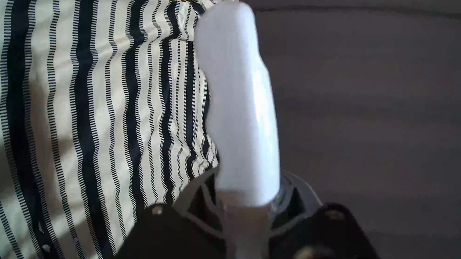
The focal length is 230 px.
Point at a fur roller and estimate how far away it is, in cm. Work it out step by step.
Position in the image: (242, 98)
Edge pixels: (218, 151), (278, 142)
Apparent size = √((278 − 218)² + (151 − 142)²) = 61 px
Actual size ≈ 2.3 cm
Depth = focal length × actual size ÷ apparent size = 230 × 2.3 ÷ 61 = 8.7 cm
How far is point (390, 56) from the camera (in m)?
0.928
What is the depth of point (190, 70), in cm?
33.3
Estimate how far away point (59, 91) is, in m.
0.156
